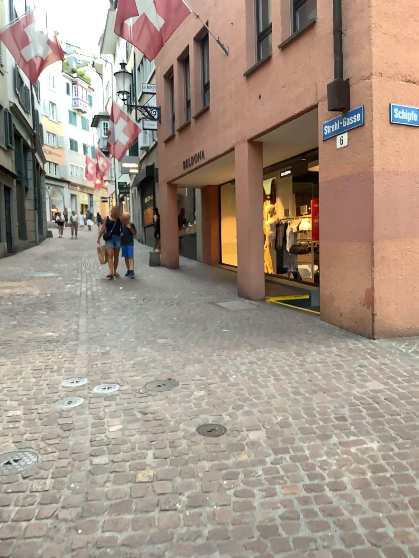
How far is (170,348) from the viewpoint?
4824 millimetres

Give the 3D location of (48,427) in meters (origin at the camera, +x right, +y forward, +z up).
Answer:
(-1.03, 3.01, -0.99)

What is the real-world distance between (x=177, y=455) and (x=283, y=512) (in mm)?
752

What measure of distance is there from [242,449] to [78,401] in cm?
138

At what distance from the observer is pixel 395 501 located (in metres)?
2.12

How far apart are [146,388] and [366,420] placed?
1.66m

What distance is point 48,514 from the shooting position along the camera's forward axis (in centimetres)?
211

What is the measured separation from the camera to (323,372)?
3969 mm

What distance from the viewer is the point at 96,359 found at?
14.5 feet

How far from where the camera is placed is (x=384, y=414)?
3.08m

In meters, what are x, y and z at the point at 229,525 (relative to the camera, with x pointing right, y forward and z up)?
(0.09, 2.00, -1.08)

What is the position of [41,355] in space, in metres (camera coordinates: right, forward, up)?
(-1.61, 4.52, -0.79)

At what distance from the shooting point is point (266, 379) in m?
3.85

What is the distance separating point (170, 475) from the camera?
7.92 ft

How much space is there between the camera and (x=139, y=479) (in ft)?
7.82

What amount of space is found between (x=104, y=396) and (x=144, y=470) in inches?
45.3
